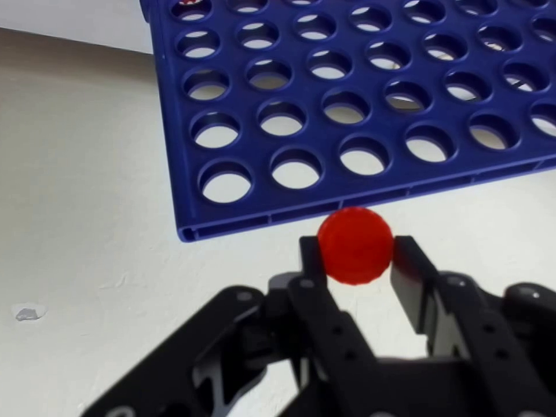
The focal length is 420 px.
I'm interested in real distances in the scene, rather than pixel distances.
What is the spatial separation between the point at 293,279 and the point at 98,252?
0.821 ft

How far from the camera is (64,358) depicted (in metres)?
0.289

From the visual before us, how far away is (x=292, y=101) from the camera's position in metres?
0.224

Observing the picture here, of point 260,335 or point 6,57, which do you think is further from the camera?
point 6,57

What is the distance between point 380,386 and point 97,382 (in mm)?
270

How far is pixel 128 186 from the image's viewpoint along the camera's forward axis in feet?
1.215

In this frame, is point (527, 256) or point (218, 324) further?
point (527, 256)

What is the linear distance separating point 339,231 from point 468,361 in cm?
7.6

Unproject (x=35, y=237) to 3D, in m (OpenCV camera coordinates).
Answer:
(-0.181, 0.022, 0.319)

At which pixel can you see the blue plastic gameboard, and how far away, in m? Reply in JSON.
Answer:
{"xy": [386, 125], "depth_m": 0.218}

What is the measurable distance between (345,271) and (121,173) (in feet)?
0.892

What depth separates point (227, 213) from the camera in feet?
0.622

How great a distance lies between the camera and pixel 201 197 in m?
0.193

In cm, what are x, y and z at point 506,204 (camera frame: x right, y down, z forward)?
(32.4, -0.5, 60.0)

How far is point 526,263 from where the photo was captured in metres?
0.558

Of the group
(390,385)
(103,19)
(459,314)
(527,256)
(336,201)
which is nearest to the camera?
(390,385)

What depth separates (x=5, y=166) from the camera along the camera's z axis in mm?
337

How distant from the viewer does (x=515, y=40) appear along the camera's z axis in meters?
0.251
